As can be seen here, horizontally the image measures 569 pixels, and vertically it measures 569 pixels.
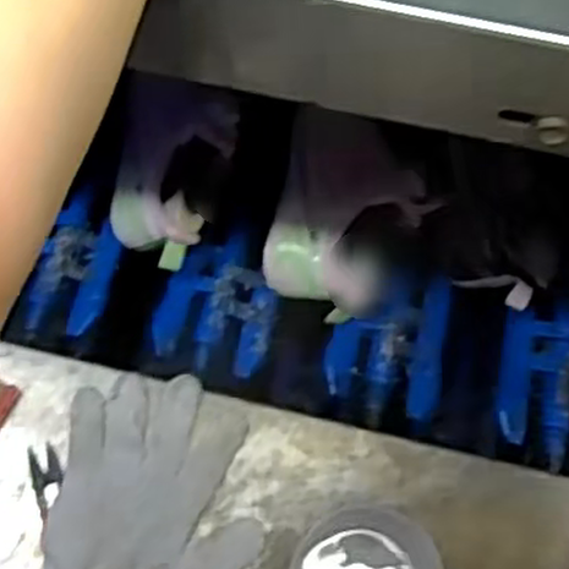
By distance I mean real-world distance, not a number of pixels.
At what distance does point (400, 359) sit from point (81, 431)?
26.0 cm

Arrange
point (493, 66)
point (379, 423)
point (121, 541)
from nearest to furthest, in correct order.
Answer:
point (493, 66)
point (121, 541)
point (379, 423)

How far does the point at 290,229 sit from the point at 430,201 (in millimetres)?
118

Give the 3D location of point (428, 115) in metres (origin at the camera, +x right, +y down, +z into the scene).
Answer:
(0.066, -0.077, 0.407)

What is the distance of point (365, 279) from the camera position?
0.737m

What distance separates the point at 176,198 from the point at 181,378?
149 mm

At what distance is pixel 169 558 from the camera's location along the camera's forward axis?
0.633m

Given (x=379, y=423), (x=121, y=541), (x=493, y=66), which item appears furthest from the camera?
(x=379, y=423)

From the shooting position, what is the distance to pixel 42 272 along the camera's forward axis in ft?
2.460

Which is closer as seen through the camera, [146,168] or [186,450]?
[186,450]

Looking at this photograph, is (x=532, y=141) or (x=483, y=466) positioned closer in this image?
(x=532, y=141)

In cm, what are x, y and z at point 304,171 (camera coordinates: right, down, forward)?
(1.6, -9.4, 74.4)

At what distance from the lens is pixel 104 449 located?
2.144ft

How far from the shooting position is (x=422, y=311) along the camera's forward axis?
756mm

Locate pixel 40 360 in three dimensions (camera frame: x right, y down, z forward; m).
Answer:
(-0.190, 0.059, 0.703)

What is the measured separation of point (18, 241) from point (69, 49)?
6.7 centimetres

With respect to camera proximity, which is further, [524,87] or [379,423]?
[379,423]

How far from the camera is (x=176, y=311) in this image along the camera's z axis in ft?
2.476

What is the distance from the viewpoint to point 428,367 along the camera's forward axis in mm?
749

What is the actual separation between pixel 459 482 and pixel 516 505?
1.67 inches

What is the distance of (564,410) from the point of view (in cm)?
72.1

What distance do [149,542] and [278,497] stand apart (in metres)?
0.095

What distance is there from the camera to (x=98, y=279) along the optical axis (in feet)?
2.476
